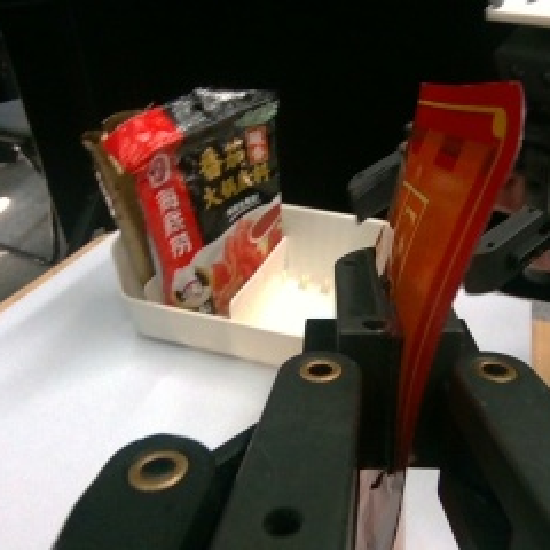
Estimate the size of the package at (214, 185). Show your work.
Actual size ≈ 16.4 cm
Endpoints: (180, 99), (251, 275)
Size in the image = √((251 − 180)² + (275 − 99)²) = 190 px
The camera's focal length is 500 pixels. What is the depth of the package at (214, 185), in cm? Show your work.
Depth = focal length × actual size / size in the image = 500 × 16.4 / 190 = 43.2 cm
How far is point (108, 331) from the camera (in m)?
0.47
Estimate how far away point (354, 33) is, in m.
1.01
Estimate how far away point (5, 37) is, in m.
1.20
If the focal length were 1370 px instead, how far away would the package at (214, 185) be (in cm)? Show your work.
Depth = focal length × actual size / size in the image = 1370 × 16.4 / 190 = 118.3 cm
